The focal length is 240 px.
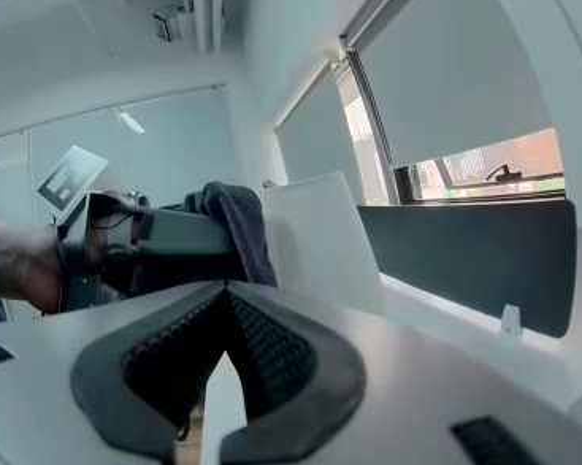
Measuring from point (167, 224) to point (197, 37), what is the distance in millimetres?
2669

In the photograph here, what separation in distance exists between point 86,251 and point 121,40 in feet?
10.358

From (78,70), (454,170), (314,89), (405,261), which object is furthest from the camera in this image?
(78,70)

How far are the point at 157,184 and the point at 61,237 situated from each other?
7.620 ft

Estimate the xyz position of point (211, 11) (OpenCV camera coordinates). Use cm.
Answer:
(-63.6, -198.5, 150.2)

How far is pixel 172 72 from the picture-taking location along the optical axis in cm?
194.9

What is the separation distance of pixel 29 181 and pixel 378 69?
132.64 inches

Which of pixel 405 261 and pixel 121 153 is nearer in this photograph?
pixel 405 261

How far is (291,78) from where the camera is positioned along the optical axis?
1.280m

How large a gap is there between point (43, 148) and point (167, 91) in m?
1.612

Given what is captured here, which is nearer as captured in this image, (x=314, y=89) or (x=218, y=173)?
(x=314, y=89)

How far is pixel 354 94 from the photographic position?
1115mm

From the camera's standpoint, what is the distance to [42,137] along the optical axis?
1.610 metres

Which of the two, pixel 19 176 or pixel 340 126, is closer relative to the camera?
pixel 340 126

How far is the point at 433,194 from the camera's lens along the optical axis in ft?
3.996

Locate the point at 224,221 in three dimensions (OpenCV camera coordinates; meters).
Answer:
(-0.047, -0.007, 0.169)

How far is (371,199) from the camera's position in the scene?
1.203 meters

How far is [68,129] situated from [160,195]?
53.08 inches

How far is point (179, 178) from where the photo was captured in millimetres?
2164

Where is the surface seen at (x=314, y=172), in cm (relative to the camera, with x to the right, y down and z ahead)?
(17.8, -42.1, 169.9)

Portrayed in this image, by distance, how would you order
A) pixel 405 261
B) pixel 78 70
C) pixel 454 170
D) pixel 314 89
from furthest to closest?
pixel 78 70 → pixel 314 89 → pixel 454 170 → pixel 405 261

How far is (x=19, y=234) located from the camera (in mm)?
132

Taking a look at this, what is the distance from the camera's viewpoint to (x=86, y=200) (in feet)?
0.460
